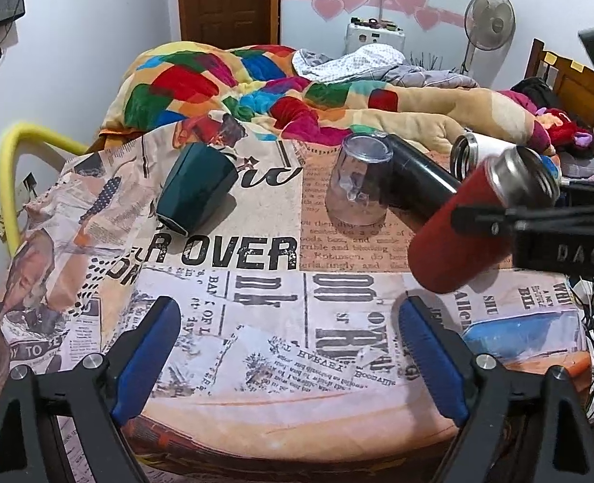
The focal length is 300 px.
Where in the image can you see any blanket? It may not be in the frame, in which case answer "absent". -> 241,88
